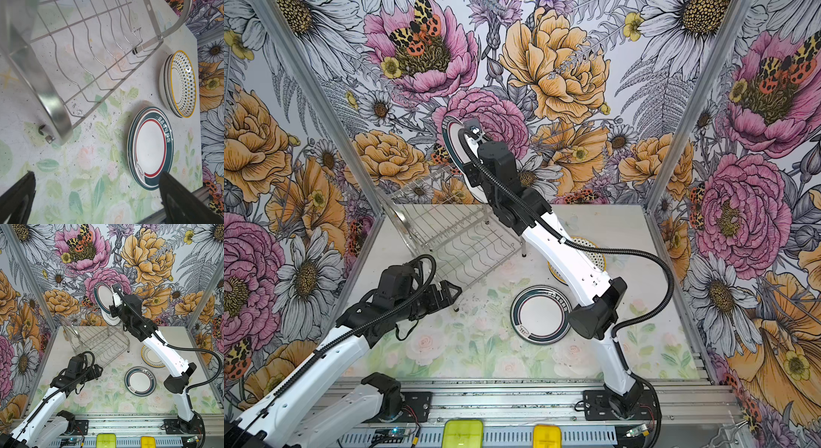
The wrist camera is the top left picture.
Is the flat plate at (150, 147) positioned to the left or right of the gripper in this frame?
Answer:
right
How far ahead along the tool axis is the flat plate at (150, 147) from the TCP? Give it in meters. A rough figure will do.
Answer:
0.20 meters
